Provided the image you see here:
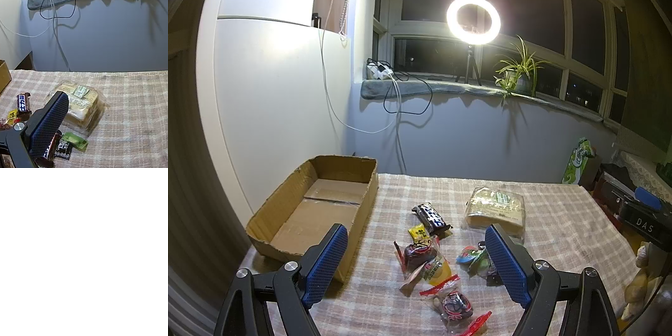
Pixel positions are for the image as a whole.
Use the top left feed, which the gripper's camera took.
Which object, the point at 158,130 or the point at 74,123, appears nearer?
the point at 158,130

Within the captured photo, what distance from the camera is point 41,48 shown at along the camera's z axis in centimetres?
91.1

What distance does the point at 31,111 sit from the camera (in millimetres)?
345

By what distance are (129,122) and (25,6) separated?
0.804m

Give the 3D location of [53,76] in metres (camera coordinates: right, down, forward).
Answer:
(-0.088, -0.018, 0.456)

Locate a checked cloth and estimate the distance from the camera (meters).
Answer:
(157, 118), 0.284 meters

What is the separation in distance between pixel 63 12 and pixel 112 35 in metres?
0.282

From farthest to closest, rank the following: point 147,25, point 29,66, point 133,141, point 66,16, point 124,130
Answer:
point 29,66 > point 66,16 > point 147,25 > point 124,130 > point 133,141

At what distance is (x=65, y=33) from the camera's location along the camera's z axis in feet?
2.656

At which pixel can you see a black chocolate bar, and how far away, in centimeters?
[23, 104], 35.4 centimeters

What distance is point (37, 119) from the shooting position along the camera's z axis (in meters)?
0.089

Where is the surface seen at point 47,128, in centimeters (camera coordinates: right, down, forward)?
(-2.3, 2.7, 9.2)

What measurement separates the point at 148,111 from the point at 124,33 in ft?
1.758

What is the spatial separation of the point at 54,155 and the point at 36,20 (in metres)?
0.748

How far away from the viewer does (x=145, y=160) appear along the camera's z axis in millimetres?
223

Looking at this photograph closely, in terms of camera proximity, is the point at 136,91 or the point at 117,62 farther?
the point at 117,62

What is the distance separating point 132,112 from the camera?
0.310 m

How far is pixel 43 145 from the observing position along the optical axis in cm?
8.6

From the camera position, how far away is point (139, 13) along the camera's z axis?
65.5cm
